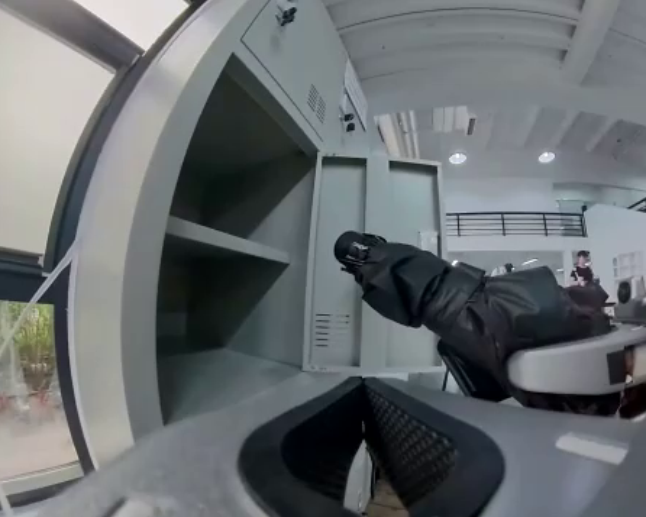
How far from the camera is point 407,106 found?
1528mm

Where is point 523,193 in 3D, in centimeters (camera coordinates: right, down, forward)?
(505.7, -180.6, 412.7)

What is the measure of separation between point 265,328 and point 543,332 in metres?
0.442

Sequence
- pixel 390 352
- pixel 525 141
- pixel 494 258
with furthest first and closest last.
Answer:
pixel 494 258, pixel 525 141, pixel 390 352

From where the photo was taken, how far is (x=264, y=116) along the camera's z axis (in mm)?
341

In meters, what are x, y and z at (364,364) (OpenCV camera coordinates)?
(0.067, 0.183, 0.347)

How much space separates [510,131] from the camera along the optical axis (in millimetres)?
3275

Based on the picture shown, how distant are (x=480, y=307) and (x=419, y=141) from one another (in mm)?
5727

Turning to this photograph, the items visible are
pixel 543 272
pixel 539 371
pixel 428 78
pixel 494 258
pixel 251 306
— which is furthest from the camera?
pixel 494 258

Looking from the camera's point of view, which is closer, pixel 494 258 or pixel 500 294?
pixel 500 294

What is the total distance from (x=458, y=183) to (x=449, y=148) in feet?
3.593

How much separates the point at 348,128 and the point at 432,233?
347 millimetres

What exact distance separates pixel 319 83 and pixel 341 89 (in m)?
0.144

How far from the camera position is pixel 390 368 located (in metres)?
0.340

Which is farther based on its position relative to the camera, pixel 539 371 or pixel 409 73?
pixel 409 73

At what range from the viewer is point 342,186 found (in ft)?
1.392

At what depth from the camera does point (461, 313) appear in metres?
0.134

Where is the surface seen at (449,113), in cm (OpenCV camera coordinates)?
(249.5, -308.6, 362.7)

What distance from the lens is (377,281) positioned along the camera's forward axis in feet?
0.566

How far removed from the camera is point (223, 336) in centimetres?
49.4

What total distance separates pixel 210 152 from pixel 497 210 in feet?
20.717

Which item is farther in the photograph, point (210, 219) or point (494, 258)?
point (494, 258)

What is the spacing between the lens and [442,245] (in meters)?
0.370
